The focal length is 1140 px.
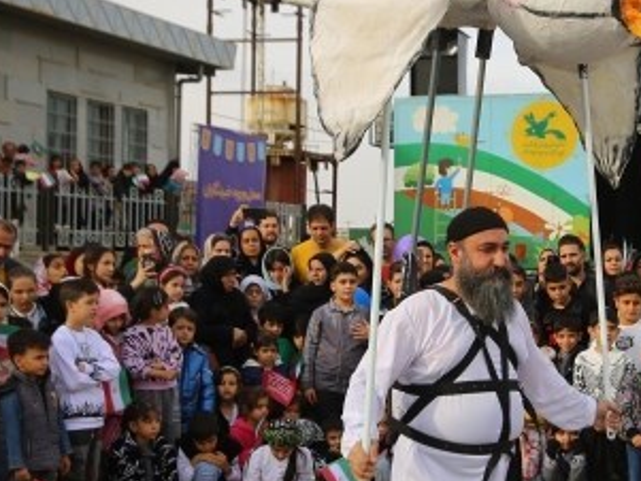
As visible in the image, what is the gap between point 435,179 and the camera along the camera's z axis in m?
14.6

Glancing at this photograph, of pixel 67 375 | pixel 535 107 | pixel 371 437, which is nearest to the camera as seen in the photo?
pixel 371 437

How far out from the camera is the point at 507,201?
14.5m

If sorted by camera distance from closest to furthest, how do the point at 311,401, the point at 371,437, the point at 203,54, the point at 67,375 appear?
1. the point at 371,437
2. the point at 67,375
3. the point at 311,401
4. the point at 203,54

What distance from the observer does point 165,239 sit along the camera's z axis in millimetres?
9490

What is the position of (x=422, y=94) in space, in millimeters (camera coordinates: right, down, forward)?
(1391, -1953, 15538)

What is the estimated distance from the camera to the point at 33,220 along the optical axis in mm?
13156

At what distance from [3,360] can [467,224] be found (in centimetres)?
344

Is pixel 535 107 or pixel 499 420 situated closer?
pixel 499 420

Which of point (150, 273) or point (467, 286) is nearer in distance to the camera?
point (467, 286)

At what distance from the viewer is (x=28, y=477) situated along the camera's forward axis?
631 centimetres

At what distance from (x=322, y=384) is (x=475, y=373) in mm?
3879

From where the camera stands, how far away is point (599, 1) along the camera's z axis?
4704 millimetres

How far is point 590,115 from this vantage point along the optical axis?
528cm

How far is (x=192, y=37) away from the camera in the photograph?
1930cm

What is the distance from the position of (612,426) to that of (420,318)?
2.94 ft

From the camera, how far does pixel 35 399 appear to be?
6428 mm

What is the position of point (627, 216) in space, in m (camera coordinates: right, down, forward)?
(4.00, -0.33, 14.67)

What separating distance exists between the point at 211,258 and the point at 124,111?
34.3 feet

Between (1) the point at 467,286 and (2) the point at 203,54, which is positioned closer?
(1) the point at 467,286

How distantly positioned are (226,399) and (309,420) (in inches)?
22.8

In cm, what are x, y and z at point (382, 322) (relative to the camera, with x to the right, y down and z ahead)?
(22, 29, 405)

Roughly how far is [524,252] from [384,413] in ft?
34.9
